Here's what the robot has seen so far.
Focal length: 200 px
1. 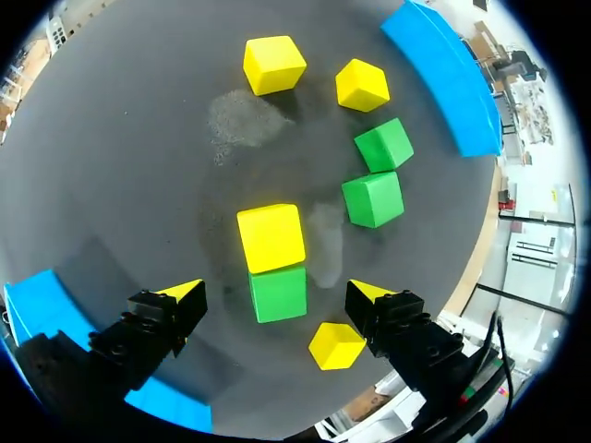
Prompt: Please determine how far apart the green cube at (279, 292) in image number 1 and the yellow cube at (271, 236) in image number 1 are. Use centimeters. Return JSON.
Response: {"answer_cm": 3.0}

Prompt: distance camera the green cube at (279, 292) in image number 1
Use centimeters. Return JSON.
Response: {"answer_cm": 9.6}

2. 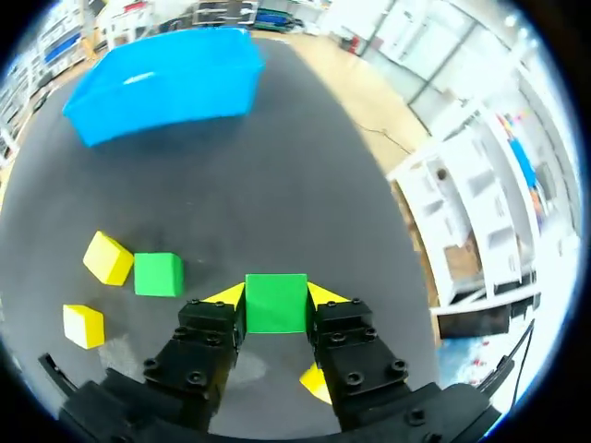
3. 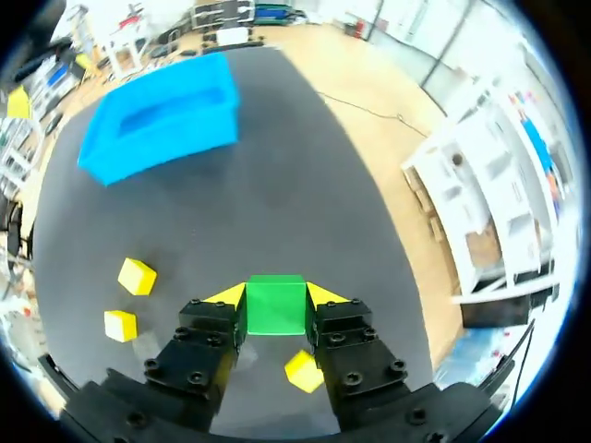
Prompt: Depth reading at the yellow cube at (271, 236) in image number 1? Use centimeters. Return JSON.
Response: {"answer_cm": 9.2}

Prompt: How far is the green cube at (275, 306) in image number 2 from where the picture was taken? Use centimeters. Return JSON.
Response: {"answer_cm": 10.4}

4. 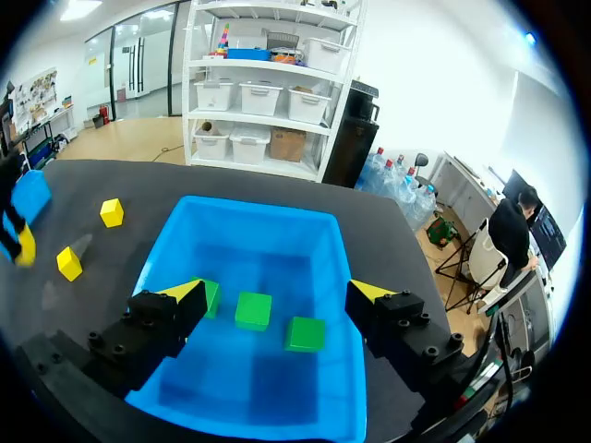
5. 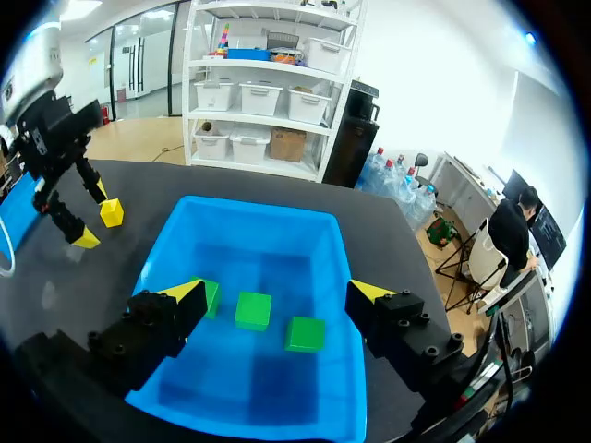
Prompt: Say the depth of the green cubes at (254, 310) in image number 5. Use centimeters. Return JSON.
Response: {"answer_cm": 15.6}

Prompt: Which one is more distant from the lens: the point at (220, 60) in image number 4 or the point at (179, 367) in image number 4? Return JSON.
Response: {"answer": "point at (220, 60) in image number 4"}

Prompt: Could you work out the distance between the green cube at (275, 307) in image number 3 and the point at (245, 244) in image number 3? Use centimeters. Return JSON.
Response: {"answer_cm": 10.9}

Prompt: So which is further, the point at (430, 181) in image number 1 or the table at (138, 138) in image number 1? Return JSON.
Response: {"answer": "point at (430, 181) in image number 1"}

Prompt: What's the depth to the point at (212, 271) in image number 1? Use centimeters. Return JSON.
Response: {"answer_cm": 11.5}

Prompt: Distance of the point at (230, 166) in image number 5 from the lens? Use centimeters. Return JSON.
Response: {"answer_cm": 148.1}

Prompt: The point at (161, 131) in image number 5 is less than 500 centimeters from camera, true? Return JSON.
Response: {"answer": true}

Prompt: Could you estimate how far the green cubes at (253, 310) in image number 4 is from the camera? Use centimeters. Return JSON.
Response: {"answer_cm": 15.6}

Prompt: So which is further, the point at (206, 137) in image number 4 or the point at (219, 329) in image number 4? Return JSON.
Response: {"answer": "point at (206, 137) in image number 4"}

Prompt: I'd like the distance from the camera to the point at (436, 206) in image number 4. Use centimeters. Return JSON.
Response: {"answer_cm": 180.5}

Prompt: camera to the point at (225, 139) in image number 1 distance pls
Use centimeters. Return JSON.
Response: {"answer_cm": 11.1}

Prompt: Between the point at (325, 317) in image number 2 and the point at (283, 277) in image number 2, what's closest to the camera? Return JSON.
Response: {"answer": "point at (325, 317) in image number 2"}

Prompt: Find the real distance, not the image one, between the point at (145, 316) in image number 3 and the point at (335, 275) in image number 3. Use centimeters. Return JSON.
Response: {"answer_cm": 22.8}

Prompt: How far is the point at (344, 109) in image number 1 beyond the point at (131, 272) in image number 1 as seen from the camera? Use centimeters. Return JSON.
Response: {"answer_cm": 2.7}

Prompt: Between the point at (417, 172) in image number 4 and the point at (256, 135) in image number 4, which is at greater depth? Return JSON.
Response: {"answer": "point at (417, 172) in image number 4"}

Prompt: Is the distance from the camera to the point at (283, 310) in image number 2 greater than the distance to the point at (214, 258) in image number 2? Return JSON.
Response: {"answer": false}

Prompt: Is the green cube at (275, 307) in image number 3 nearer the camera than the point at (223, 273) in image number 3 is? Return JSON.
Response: {"answer": true}

